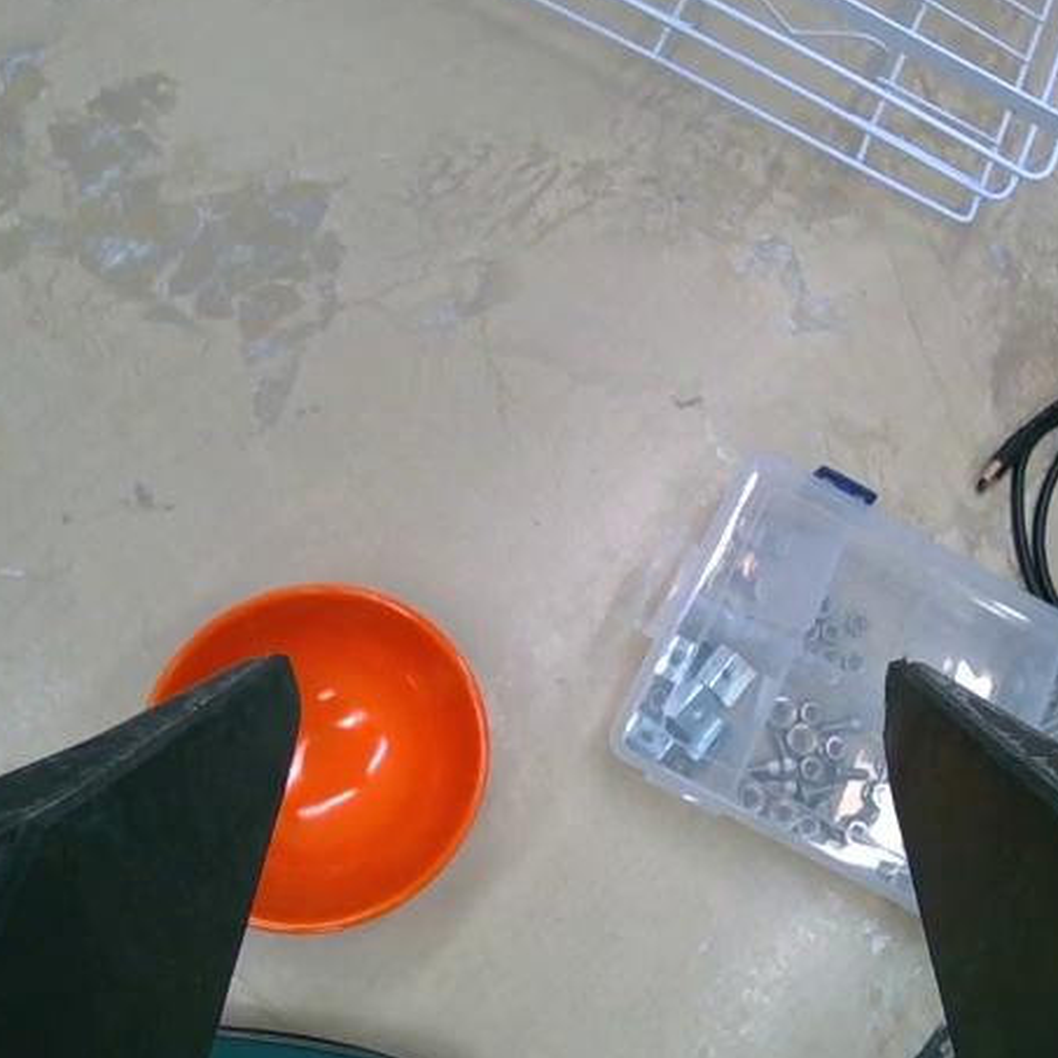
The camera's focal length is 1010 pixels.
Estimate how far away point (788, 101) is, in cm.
50.7
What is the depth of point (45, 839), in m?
0.085
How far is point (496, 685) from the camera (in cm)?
40.1
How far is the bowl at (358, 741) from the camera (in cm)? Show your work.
Real span ≈ 11.2 cm
Edge pixels: (266, 591), (409, 900)
Span in pixels = sqrt((409 - 266)^2 + (900 - 591)^2) = 340 px
Distance from the camera = focal length * real span / span in pixels = 1010 * 11.2 / 340 = 33.3 cm
